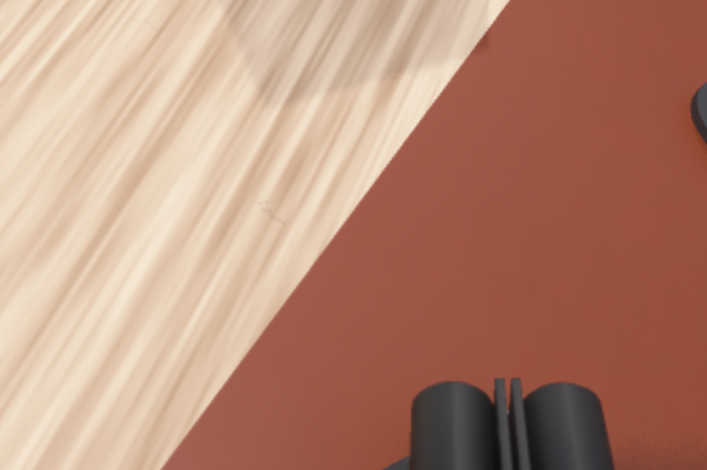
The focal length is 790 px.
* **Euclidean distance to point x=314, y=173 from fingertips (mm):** 57
